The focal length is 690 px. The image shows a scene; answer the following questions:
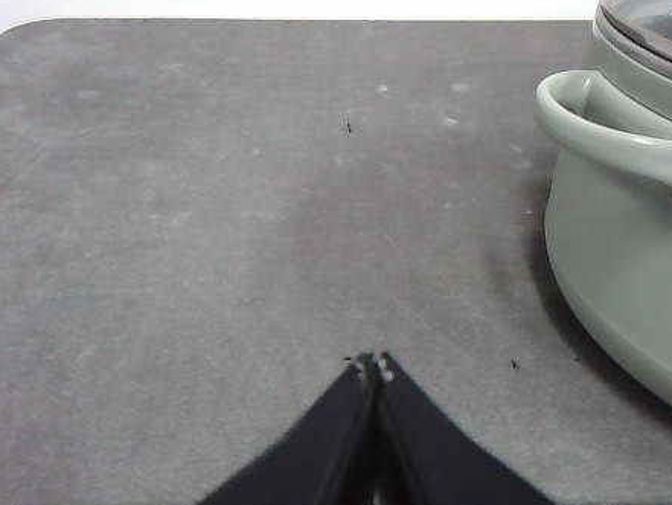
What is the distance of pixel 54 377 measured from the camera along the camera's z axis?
30.0 centimetres

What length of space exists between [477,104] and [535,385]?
30.9 centimetres

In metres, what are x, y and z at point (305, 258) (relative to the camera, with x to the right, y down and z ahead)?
(-0.016, 0.003, 0.370)

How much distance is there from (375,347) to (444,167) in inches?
7.13

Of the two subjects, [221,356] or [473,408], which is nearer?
[473,408]

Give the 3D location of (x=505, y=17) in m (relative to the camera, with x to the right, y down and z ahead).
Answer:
(0.187, -0.259, 0.751)

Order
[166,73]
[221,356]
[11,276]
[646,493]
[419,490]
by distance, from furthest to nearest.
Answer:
1. [166,73]
2. [11,276]
3. [221,356]
4. [646,493]
5. [419,490]

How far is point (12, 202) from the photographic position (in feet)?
1.387

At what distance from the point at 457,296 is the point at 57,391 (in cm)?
18.4

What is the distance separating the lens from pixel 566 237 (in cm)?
29.2

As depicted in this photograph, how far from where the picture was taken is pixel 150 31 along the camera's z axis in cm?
71.2

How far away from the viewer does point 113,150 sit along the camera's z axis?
482 millimetres

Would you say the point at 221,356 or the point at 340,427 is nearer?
the point at 340,427

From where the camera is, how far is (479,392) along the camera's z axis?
0.941 ft

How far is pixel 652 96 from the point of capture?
0.731ft

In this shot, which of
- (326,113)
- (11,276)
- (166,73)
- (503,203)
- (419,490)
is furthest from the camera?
(166,73)

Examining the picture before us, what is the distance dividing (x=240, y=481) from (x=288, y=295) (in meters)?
0.258

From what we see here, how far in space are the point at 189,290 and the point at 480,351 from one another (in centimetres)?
14.5

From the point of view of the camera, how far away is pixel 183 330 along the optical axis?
0.323 m

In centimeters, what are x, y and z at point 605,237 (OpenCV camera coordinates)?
(10.2, -0.6, 25.7)

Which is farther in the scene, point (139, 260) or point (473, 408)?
point (139, 260)

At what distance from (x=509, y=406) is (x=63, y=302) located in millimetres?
214

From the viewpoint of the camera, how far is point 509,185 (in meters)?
0.432
